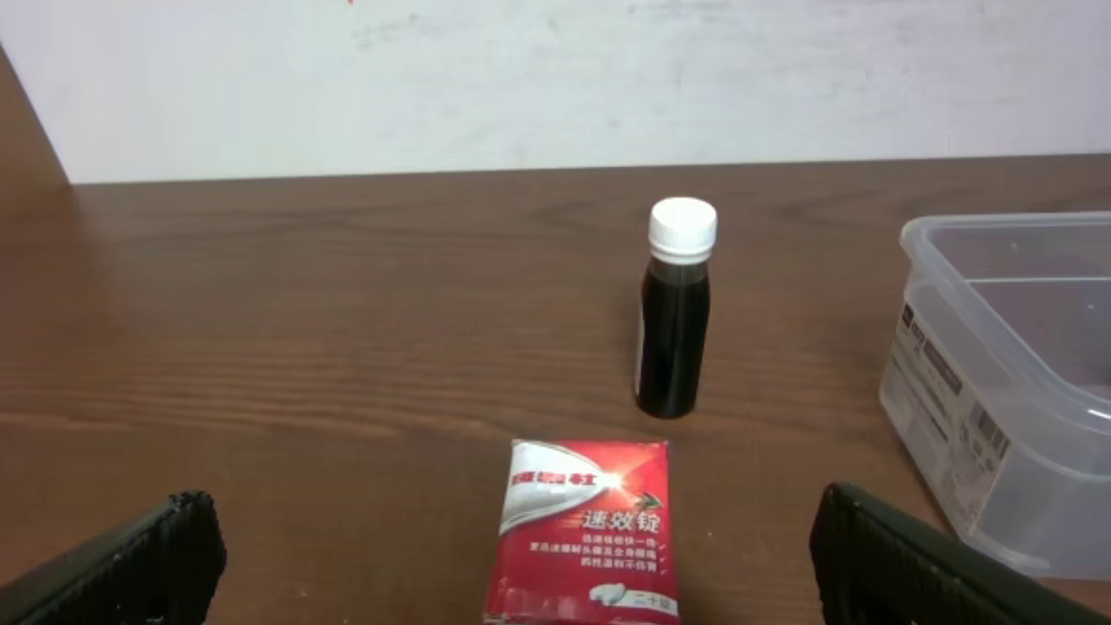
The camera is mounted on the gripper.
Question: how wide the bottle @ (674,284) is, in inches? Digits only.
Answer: 1.2

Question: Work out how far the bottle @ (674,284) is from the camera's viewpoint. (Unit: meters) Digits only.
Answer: 0.288

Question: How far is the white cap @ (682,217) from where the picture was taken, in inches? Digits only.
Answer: 10.8

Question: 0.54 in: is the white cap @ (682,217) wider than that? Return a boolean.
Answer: true

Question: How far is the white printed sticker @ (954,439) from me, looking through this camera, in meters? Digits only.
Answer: 0.263

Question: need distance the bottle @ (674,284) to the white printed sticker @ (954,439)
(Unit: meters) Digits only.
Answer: 0.134

